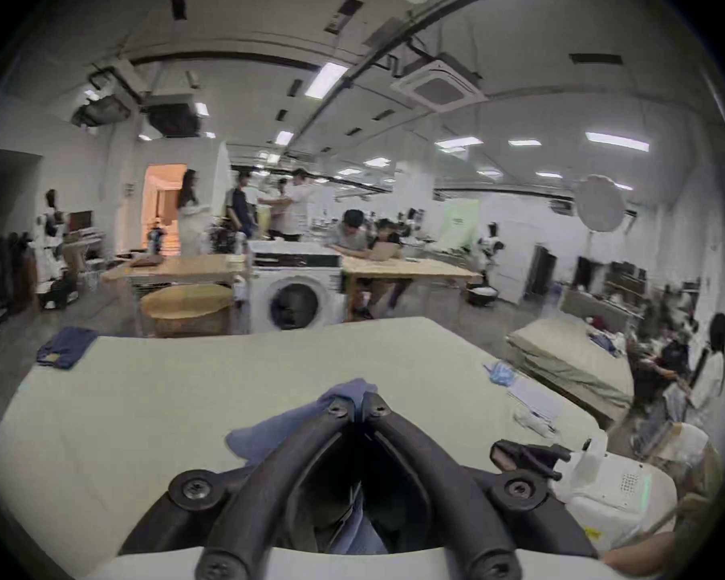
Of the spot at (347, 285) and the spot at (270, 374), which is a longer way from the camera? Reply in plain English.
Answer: Comparing how far the spot at (347, 285) and the spot at (270, 374) are from the camera, the farther is the spot at (347, 285).
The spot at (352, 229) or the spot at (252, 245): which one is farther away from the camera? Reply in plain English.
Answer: Given the spot at (352, 229) and the spot at (252, 245), the farther one from the lens is the spot at (352, 229).
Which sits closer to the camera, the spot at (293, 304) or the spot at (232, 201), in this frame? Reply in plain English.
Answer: Between the spot at (293, 304) and the spot at (232, 201), the one more in the foreground is the spot at (293, 304).
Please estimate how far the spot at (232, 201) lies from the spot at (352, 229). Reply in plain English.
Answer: Going straight from the spot at (232, 201) to the spot at (352, 229) covers 6.1 ft.
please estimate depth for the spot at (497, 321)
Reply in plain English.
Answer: The spot at (497, 321) lies at roughly 10.9 ft from the camera.
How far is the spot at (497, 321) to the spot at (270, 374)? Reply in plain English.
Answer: The distance separating the spot at (497, 321) and the spot at (270, 374) is roughly 12.0 ft.
